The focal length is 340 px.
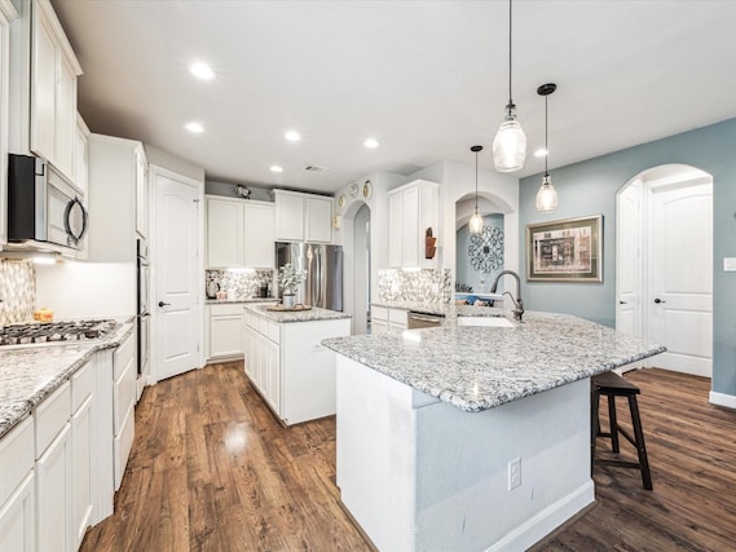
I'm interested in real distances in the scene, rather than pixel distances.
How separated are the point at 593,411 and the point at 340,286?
4043 mm

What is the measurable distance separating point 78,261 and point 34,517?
7.52 feet

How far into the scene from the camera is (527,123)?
10.1 ft

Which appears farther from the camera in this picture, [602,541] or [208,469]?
[208,469]

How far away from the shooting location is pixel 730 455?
86.8 inches

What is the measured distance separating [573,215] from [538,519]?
372 centimetres

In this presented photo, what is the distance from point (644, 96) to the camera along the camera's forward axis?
8.43 ft

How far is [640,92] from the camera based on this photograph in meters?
2.52

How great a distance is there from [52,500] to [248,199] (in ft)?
15.5

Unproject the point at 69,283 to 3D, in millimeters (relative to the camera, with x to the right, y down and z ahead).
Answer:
(-2285, 60, 2739)

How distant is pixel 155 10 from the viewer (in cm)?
188

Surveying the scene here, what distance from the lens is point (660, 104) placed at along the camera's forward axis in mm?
2686

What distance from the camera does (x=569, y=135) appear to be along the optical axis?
331 cm

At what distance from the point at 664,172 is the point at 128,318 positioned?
6.09 m

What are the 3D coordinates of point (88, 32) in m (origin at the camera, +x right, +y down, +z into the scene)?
(-1.62, -1.41, 2.07)

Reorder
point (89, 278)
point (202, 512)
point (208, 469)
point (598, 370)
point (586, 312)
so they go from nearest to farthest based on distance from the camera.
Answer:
1. point (598, 370)
2. point (202, 512)
3. point (208, 469)
4. point (89, 278)
5. point (586, 312)

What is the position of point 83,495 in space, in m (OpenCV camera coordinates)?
(-1.26, 0.98, 1.58)

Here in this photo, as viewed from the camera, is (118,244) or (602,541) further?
(118,244)

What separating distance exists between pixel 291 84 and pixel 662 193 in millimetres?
4894

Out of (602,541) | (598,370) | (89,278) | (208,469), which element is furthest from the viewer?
(89,278)

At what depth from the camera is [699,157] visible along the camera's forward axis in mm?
3132

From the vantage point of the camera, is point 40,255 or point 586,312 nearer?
point 40,255

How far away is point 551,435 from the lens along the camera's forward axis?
155cm
